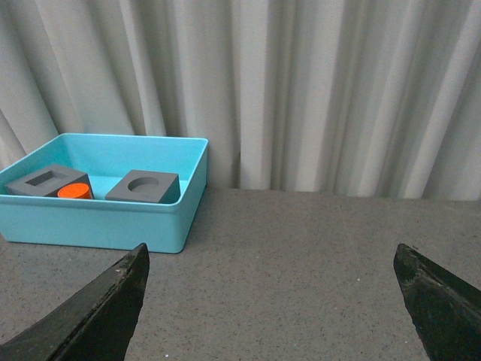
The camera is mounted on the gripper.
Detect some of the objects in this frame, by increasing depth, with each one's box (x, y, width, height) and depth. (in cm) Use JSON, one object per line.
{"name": "light blue plastic bin", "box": [0, 134, 208, 119], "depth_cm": 44.5}
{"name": "orange cylinder", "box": [57, 183, 36, 16], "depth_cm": 47.6}
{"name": "gray block", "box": [105, 170, 75, 34], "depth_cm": 51.4}
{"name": "gray block", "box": [5, 164, 87, 33], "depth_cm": 52.6}

